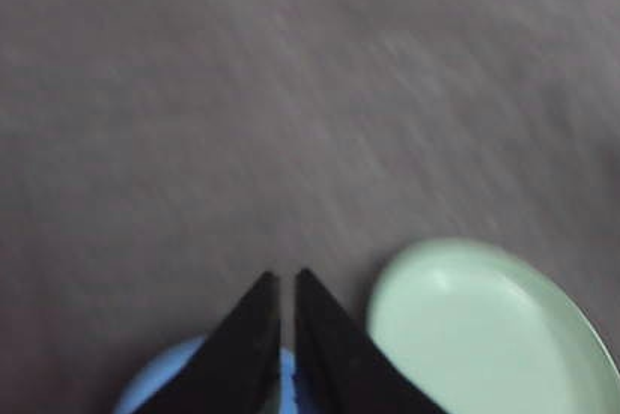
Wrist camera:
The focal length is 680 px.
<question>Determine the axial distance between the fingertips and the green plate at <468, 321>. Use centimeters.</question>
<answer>approximately 33.4 cm</answer>
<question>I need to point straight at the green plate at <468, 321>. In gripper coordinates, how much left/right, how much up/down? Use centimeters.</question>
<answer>13.7 cm right, 25.1 cm down</answer>
